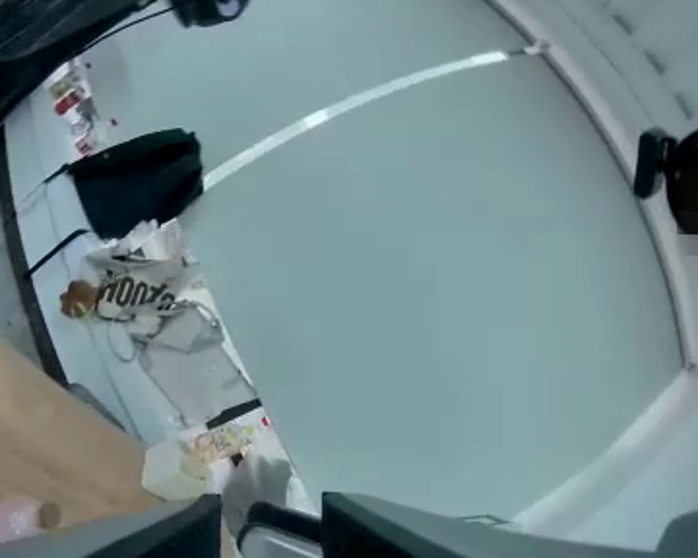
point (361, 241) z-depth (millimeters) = 1107
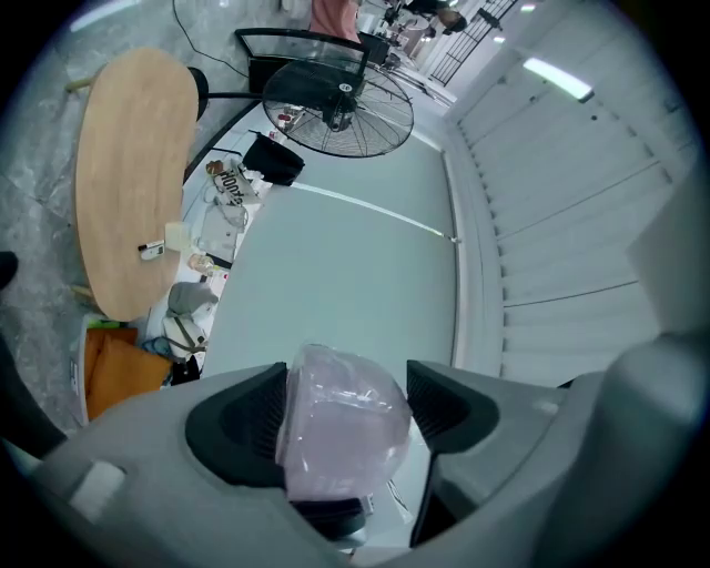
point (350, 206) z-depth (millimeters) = 1463
